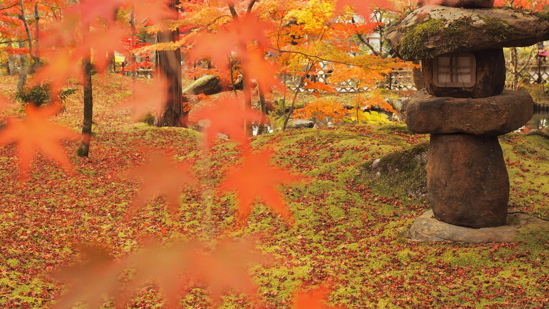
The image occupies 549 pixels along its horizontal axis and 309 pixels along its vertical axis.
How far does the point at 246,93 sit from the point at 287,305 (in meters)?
2.81

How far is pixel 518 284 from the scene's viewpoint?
4.26 metres

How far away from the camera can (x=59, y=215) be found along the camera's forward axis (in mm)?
6083

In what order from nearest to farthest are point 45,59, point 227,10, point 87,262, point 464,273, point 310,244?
point 87,262, point 45,59, point 227,10, point 464,273, point 310,244

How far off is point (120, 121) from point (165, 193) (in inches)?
351

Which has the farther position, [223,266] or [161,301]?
[161,301]

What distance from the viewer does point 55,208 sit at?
20.8 ft

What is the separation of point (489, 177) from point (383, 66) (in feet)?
9.53

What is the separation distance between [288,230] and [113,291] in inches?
188

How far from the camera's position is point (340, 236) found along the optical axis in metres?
5.77

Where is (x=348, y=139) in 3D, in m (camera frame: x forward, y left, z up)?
(8.48, -1.32, 0.26)

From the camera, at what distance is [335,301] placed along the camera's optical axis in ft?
13.3

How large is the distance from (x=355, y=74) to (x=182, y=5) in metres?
3.28

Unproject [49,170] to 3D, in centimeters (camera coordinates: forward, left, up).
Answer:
(797, 372, -26)

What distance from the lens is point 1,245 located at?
5.10 m

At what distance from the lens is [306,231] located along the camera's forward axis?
5896 mm

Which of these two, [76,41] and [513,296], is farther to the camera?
[513,296]

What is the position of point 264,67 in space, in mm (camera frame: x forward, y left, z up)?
(1640, 33, 299)

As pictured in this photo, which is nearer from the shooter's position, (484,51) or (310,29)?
(484,51)

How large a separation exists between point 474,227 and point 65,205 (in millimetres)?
5140

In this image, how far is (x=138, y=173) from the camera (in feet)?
4.33

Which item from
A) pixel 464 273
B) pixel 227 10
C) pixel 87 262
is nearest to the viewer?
pixel 87 262

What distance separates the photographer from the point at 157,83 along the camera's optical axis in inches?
57.7
